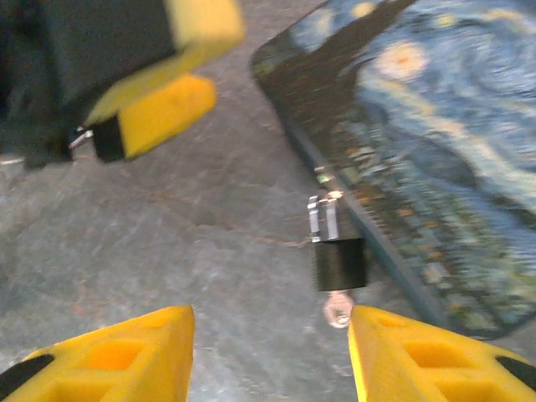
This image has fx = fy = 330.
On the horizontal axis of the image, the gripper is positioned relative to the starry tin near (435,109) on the left.
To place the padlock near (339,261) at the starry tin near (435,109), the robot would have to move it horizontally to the right in the image.
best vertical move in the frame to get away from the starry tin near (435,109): down
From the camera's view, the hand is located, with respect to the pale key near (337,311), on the left.
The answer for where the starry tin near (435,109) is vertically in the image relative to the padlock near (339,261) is up.
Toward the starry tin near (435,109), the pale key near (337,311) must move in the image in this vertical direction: up.
